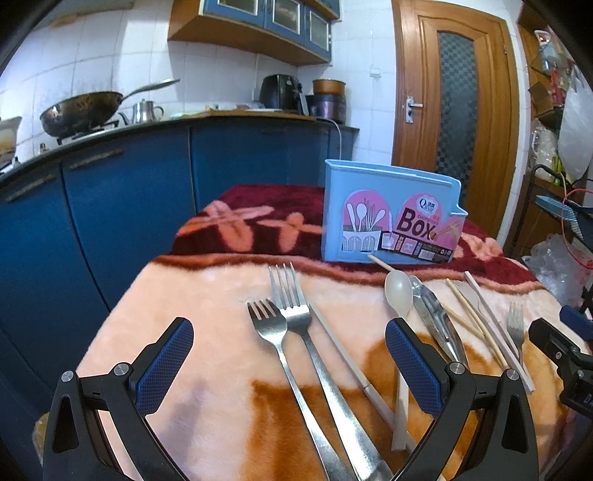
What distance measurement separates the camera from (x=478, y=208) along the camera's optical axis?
1.079 metres

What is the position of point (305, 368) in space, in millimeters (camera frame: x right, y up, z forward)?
(9, -77, 139)

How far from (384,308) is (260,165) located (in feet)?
2.548

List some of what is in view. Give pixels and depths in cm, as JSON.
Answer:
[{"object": "blanket-covered desk", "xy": [207, 296], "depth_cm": 19.5}, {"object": "pale plastic spoon", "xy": [398, 292], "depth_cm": 18.9}]

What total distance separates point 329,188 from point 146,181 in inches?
20.32

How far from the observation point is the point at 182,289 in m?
0.201

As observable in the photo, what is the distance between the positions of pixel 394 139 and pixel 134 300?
1547mm

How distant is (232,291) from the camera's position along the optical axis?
7.95 inches

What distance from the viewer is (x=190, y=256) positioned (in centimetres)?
25.0

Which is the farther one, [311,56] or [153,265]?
[311,56]

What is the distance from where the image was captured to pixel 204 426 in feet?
0.321

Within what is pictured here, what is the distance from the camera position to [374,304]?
19.1cm

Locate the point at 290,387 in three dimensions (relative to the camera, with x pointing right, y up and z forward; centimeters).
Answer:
(-0.1, -8.4, 12.6)

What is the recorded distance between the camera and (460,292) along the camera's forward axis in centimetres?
19.7

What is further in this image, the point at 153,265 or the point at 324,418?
the point at 153,265

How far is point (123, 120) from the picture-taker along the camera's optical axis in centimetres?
65.1

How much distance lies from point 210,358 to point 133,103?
1108mm
